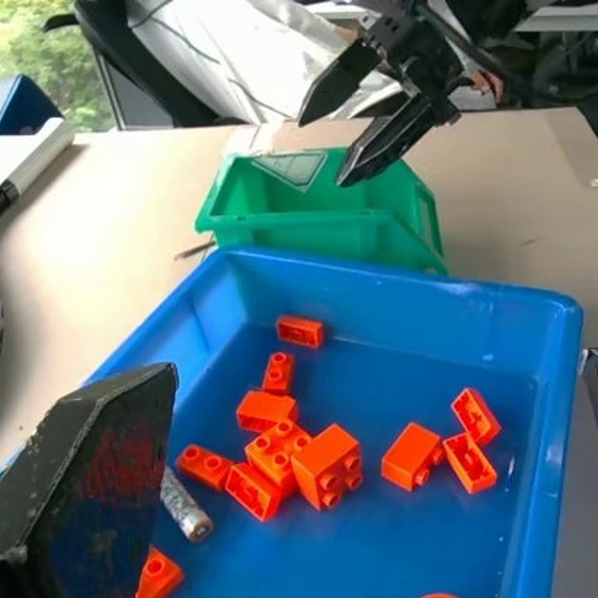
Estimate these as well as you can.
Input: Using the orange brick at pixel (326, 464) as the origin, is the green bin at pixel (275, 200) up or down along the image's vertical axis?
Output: up
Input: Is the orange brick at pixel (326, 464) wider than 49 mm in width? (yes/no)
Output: no
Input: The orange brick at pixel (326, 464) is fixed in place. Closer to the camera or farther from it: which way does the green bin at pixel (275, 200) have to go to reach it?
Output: closer
